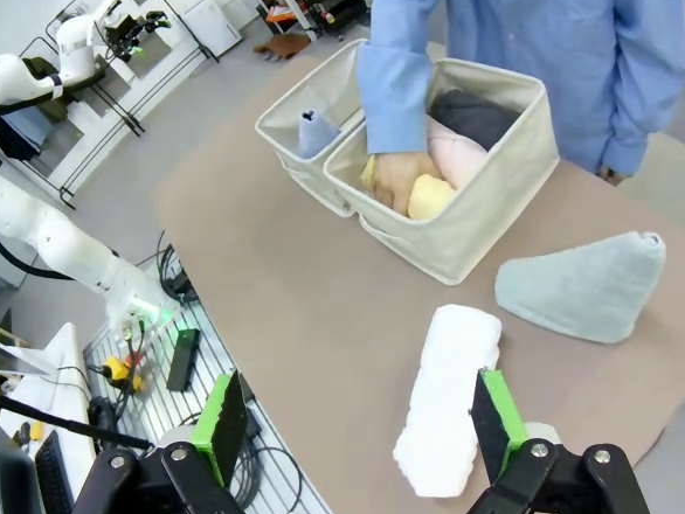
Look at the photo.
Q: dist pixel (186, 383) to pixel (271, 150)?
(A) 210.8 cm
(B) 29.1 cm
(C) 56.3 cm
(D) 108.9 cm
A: C
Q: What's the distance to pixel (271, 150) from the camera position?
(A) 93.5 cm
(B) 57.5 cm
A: A
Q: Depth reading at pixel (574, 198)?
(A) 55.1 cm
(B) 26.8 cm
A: A
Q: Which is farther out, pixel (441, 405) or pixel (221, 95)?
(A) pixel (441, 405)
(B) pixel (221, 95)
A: B
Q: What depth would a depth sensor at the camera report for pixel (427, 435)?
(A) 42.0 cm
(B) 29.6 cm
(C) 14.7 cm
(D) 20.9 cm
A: A
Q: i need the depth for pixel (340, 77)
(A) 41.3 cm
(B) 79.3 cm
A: B
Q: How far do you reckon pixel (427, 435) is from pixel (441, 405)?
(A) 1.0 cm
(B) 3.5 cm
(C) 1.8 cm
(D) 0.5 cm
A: B
